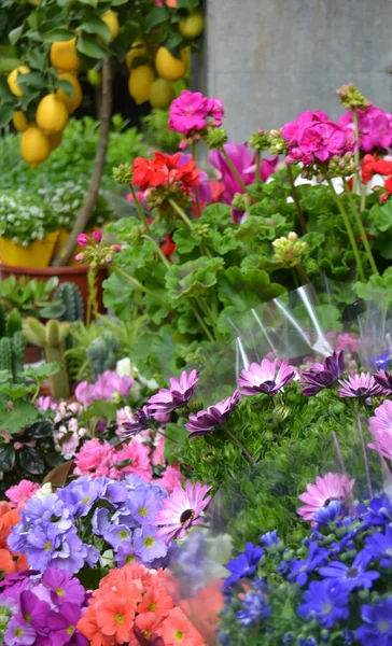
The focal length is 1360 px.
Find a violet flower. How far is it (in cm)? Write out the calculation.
Location: (242, 170)
Edges: (234, 220), (247, 144)
Size in pixels = sqrt((247 - 234)^2 + (220 - 144)^2) = 77 px
True size ≈ 11.1 cm
Depth = focal length * true size / size in pixels = 1360 * 11.1 / 77 = 196.1 cm
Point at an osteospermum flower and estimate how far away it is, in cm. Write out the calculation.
Location: (182, 510)
Edges: (158, 536), (205, 485)
Size in pixels = sqrt((205 - 158)^2 + (536 - 485)^2) = 69 px
True size ≈ 6.4 cm
Depth = focal length * true size / size in pixels = 1360 * 6.4 / 69 = 126.1 cm
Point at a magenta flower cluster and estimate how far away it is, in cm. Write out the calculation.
Location: (317, 139)
Edges: (282, 137), (354, 139)
Size in pixels = sqrt((354 - 282)^2 + (139 - 137)^2) = 72 px
True size ≈ 8.3 cm
Depth = focal length * true size / size in pixels = 1360 * 8.3 / 72 = 156.8 cm
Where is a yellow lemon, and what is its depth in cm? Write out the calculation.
Location: (35, 146)
Edges: (32, 126), (36, 167)
Size in pixels = sqrt((36 - 32)^2 + (167 - 126)^2) = 41 px
True size ≈ 7.4 cm
Depth = focal length * true size / size in pixels = 1360 * 7.4 / 41 = 245.5 cm
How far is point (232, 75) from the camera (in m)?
2.352
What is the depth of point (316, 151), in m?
1.561
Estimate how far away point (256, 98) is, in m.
2.357
